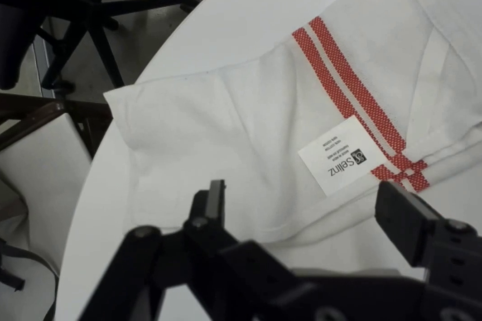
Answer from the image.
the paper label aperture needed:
55 mm
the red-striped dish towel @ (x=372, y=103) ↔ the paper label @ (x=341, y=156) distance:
48 mm
